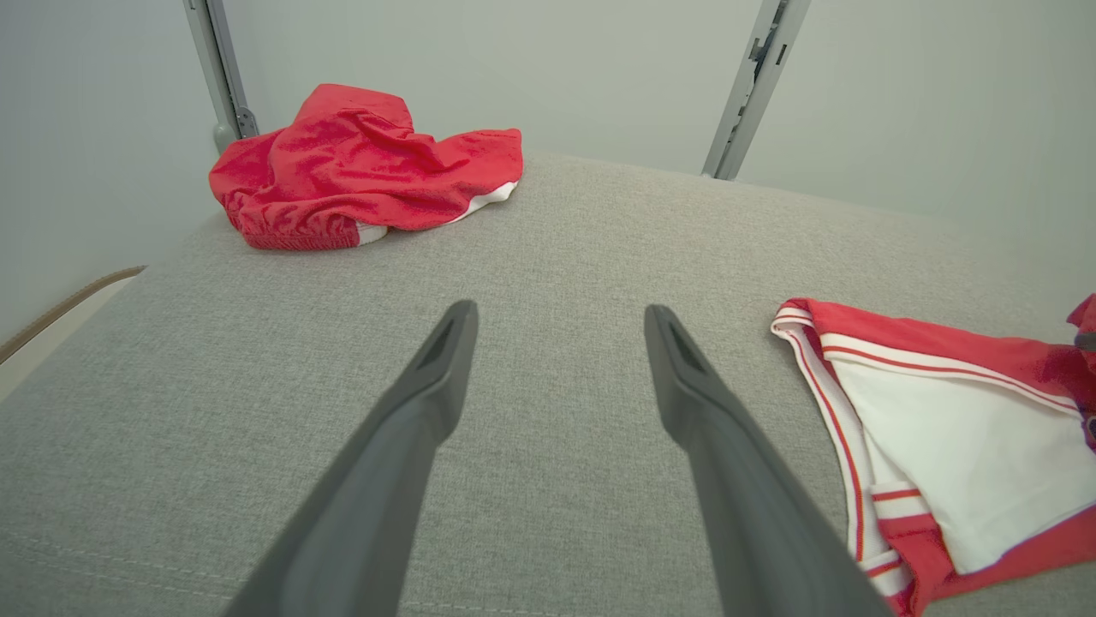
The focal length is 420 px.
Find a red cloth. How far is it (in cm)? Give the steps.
Location: (360, 168)
Endpoints: (209, 177), (521, 149)
Apparent size = √((521 − 209)² + (177 − 149)²) = 313 px
Actual size ≈ 27.2 cm
Distance from the camera = focal length × actual size / apparent size = 420 × 27.2 / 313 = 36.5 cm
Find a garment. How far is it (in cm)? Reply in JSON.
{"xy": [943, 412], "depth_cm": 23.4}
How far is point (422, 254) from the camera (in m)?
0.308
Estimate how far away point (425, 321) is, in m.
0.261
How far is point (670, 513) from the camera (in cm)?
20.3
